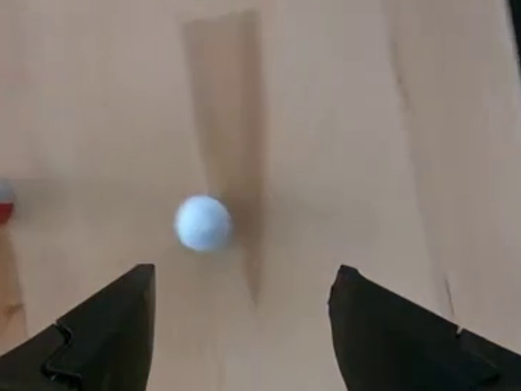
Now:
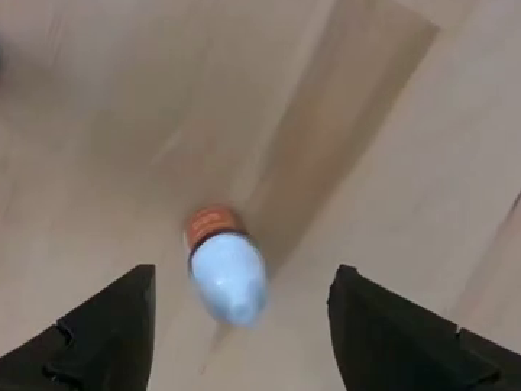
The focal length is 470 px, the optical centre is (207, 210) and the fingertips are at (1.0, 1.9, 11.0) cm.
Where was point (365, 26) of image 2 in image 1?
[210, 42]
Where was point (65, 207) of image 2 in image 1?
[95, 273]
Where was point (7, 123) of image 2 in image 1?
[34, 227]
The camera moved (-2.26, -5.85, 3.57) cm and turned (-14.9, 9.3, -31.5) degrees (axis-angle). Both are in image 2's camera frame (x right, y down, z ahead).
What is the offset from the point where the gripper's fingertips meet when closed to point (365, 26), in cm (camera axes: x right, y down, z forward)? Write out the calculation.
Same point in image 1: (210, 42)
Lens distortion: small
With the camera's turn undone = (210, 42) rotated by (14.9, -9.3, 31.5) degrees = (267, -96)
Parallax in y = -96 - 26 = -122 px
Pixels from centre = -96 - 210 = -306 px
Depth = (focal length · move down - pixels from centre · move ahead) / parallax = (470 · (-5.85) - (-306) · 3.57) / (-122) = (-2749.5 - (-1092.42)) / (-122) = -1657.08 / (-122) = 13.6 cm
Right of the camera = (x - centre x) · depth / focal length = (365 - 207) · 13.6 / 470 = 4.6 cm
Down from the camera = (y - centre y) · depth / focal length = (26 - 210) · 13.6 / 470 = -5.3 cm
Offset = (right, down, depth) - fingertips = (4.6, -5.3, 13.6) - (1.0, 1.9, 11.0) = (3.6, -7.2, 2.6) cm
Would the fingertips close on that exact spot? no
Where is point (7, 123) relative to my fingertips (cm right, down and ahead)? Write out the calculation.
Same point in image 1: (34, 227)
Lens distortion: small
With the camera's turn undone = (34, 227) rotated by (14.9, -9.3, 31.5) degrees = (-13, -24)
Parallax in y = -24 - 123 = -147 px
Pixels from centre = -24 - 210 = -234 px
Depth = (focal length · move down - pixels from centre · move ahead) / parallax = (470 · (-5.85) - (-234) · 3.57) / (-147) = (-2749.5 - (-835.38)) / (-147) = -1914.12 / (-147) = 13.0 cm
Right of the camera = (x - centre x) · depth / focal length = (7 - 207) · 13.0 / 470 = -5.5 cm
Down from the camera = (y - centre y) · depth / focal length = (123 - 210) · 13.0 / 470 = -2.4 cm
Offset = (right, down, depth) - fingertips = (-5.5, -2.4, 13.0) - (1.0, 1.9, 11.0) = (-6.5, -4.3, 2.0) cm
Would the fingertips close on that exact spot? no
